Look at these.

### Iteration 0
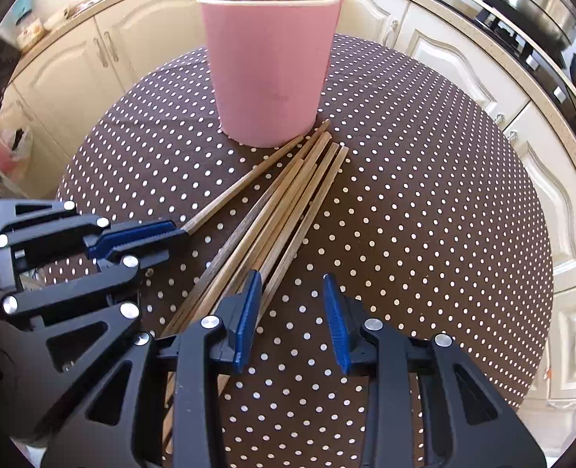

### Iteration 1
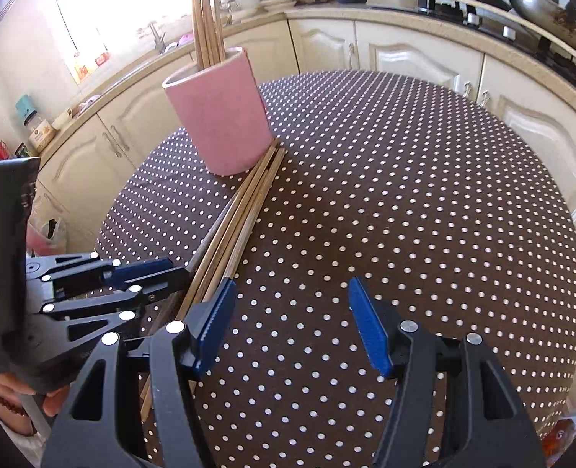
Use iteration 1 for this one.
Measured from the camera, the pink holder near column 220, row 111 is 16.6 centimeters away.
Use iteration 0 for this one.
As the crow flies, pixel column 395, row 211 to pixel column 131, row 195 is 20.4 centimeters.
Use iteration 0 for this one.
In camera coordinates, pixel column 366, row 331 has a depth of 7.3 centimeters.
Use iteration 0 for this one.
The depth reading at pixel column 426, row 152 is 18.5 centimeters.
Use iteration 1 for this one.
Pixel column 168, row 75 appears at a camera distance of 63.3 centimeters.
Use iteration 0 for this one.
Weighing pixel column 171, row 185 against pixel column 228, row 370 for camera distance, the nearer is pixel column 228, row 370.
